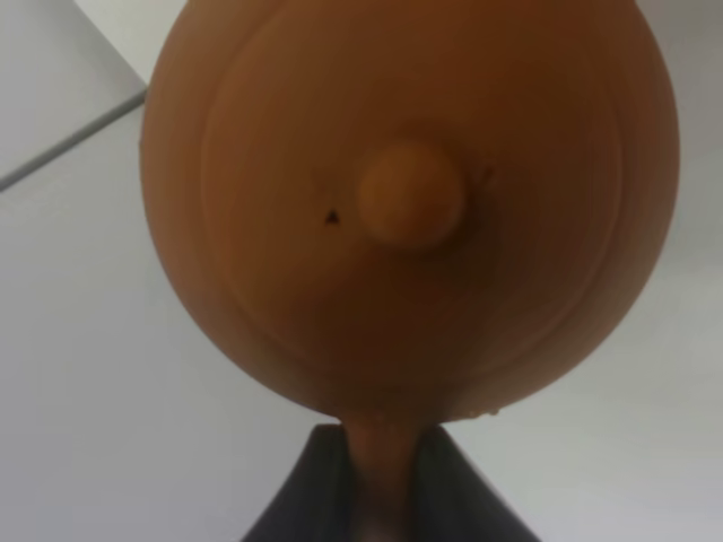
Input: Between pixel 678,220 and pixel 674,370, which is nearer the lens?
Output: pixel 678,220
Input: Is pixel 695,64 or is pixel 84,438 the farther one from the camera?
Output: pixel 84,438
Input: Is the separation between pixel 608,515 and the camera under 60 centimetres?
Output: yes
